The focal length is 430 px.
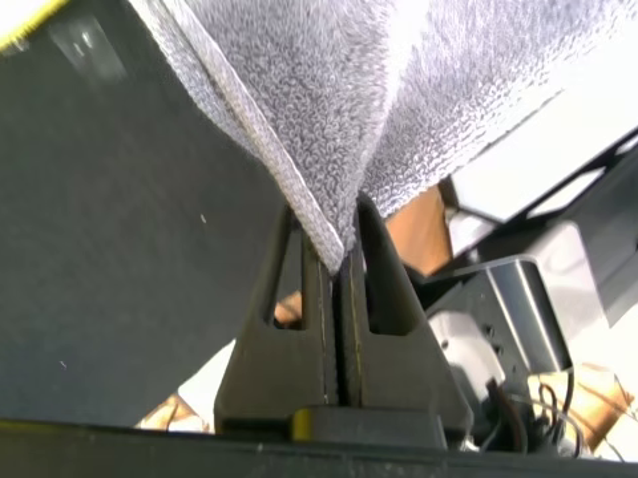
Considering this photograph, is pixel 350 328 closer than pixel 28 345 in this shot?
Yes

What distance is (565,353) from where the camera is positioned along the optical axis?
407 millimetres

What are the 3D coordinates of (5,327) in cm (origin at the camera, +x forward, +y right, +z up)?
(19.8, -15.6, -4.4)

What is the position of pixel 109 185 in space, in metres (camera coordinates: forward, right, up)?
(0.203, -0.104, 0.027)

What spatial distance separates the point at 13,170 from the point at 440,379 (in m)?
0.196

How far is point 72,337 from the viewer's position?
0.713ft

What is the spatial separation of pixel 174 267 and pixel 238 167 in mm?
66

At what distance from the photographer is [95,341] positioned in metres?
0.224

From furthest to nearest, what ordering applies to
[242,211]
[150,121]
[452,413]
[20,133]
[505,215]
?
[505,215] → [242,211] → [150,121] → [20,133] → [452,413]

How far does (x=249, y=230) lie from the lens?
252 mm

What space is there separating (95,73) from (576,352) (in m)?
0.447

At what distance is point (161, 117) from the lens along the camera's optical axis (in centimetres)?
20.7

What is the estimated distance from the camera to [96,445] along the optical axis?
5.2 cm

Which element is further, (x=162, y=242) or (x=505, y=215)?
(x=505, y=215)

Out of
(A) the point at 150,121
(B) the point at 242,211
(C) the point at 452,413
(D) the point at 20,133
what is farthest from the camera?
(B) the point at 242,211

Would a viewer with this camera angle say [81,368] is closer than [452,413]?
No

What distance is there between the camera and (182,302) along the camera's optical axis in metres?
0.244

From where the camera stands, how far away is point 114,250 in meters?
0.215

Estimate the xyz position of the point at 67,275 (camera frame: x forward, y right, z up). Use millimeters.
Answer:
(206, -128, -19)

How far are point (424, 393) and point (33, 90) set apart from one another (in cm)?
19.5

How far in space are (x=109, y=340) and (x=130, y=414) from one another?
55 millimetres

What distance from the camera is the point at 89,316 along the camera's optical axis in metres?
0.218

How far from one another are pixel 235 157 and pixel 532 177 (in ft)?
0.945
